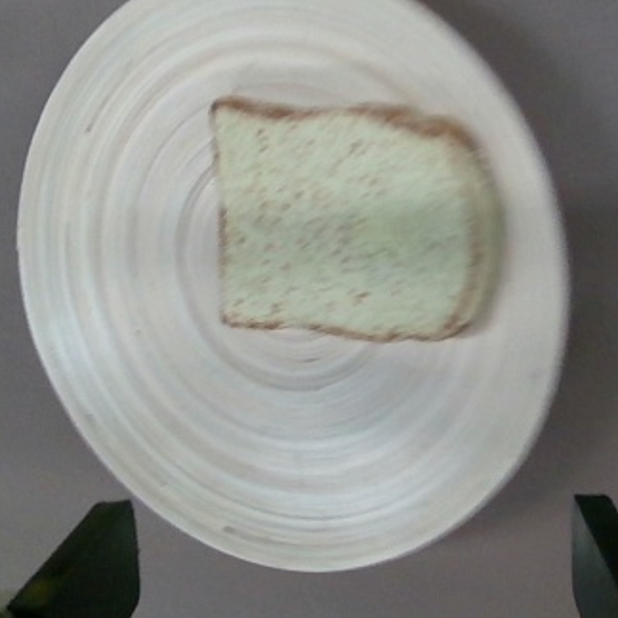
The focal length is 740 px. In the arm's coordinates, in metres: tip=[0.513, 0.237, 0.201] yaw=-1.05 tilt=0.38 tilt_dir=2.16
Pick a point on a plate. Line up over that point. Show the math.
Plate: at (298, 449)
Going straight down, the gripper lands at: (522, 321)
Error right in the picture: about -0.120 m
Error up in the picture: about -0.080 m
Picture right, in the arm's axes = (cos(yaw), sin(yaw)) = (cos(-1.05), sin(-1.05)) = (0.498, -0.867)
Picture up, in the arm's axes = (-sin(yaw), cos(yaw)) = (0.867, 0.498)
Move = error right * picture right + error up * picture up = -0.120 * (0.498, -0.867) + (-0.080) * (0.867, 0.498) = (-0.129, 0.064) m
New position = tip + move = (0.513, 0.237) + (-0.129, 0.064) = (0.384, 0.301) m
Length of the move = sqrt((-0.129)^2 + 0.064^2) = 0.144 m
Lined up before the move (within 0.02 m)? 0.144 >= 0.02, so no
